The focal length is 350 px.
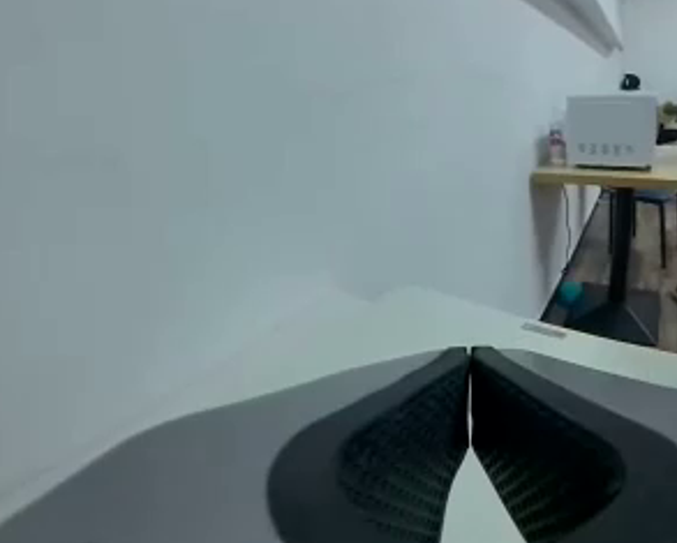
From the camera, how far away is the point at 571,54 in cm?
128.4

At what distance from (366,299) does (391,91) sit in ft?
1.127

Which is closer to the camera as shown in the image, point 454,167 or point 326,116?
point 326,116

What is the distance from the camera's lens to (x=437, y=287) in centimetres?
72.8

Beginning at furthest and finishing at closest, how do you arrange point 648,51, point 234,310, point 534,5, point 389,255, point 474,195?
point 648,51, point 534,5, point 474,195, point 389,255, point 234,310

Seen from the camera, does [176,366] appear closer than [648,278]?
Yes

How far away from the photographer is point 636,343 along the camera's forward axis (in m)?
1.093

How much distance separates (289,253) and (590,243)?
2.114m

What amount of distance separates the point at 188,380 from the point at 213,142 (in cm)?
25.6

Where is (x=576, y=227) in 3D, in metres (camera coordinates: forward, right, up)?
(1.699, 1.349, 0.197)

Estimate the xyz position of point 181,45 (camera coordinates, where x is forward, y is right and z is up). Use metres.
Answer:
(0.316, -0.175, 0.212)

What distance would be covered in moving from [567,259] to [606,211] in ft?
3.471

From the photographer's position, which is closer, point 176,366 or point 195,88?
point 195,88

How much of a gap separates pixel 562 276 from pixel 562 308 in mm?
214

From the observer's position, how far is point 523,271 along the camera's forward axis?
1105 millimetres

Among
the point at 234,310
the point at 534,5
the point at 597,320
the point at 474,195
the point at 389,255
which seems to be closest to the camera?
the point at 234,310

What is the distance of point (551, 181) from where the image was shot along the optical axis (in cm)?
99.1

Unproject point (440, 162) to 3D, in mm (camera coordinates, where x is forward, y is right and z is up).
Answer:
(656, 196, 214)

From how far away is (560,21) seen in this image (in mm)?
1105

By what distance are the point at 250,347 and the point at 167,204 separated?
0.617 ft

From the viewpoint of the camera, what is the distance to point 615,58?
254.3 cm

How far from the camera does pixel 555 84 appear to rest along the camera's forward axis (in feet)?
3.687

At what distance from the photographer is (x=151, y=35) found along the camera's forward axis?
296 millimetres
